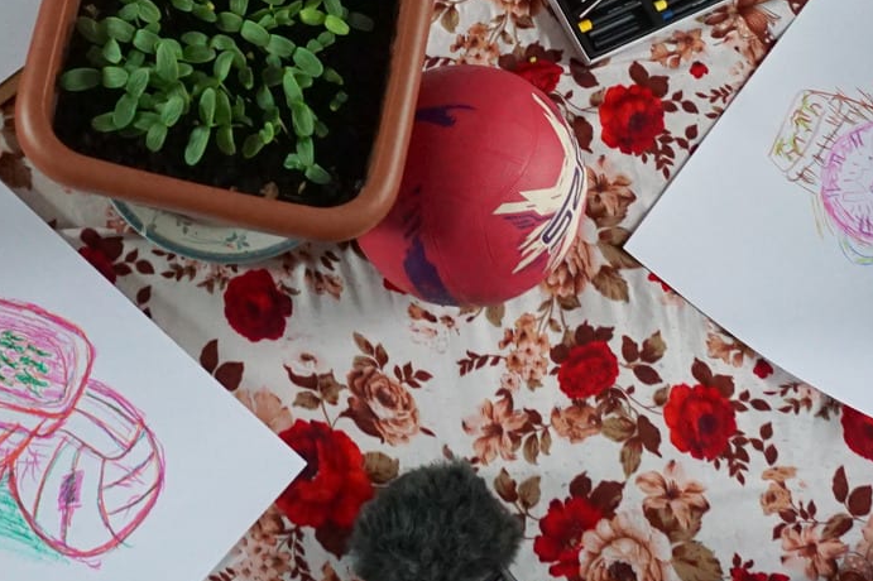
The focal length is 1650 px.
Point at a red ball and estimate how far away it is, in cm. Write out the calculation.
Position in the image: (480, 190)
Opposite edges: (444, 303), (517, 76)
Apparent size = sqrt((517 - 444)^2 + (303 - 76)^2) = 238 px
True size: about 15.1 cm
Distance from the camera = focal length * true size / apparent size = 1650 * 15.1 / 238 = 104.7 cm
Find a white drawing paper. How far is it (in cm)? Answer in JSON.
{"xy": [14, 435], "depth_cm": 114.0}
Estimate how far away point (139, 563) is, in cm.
113.4
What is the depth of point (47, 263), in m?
1.174
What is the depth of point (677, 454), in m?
1.207
